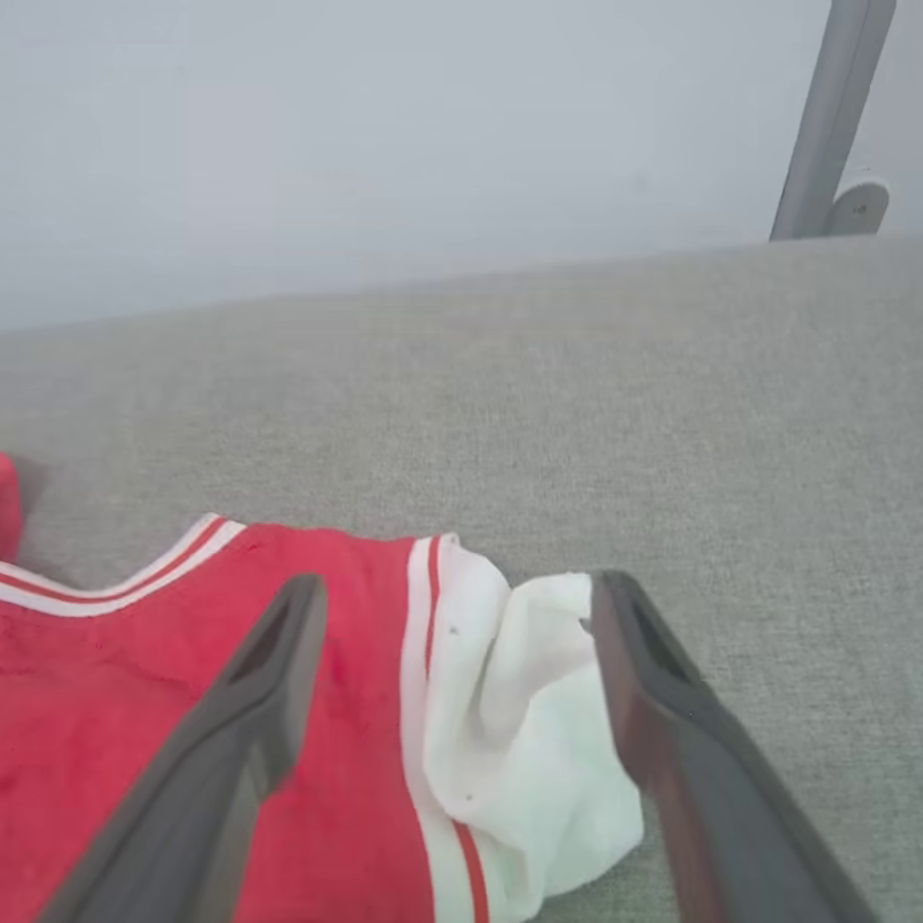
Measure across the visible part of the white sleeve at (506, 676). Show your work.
Actual size: about 9.4 cm
Endpoints: (479, 556), (556, 893)
Size in pixels = sqrt((556 - 479)^2 + (893 - 556)^2) = 346 px
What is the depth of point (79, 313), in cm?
52.9
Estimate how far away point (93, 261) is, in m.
0.494
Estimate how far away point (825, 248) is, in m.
0.334
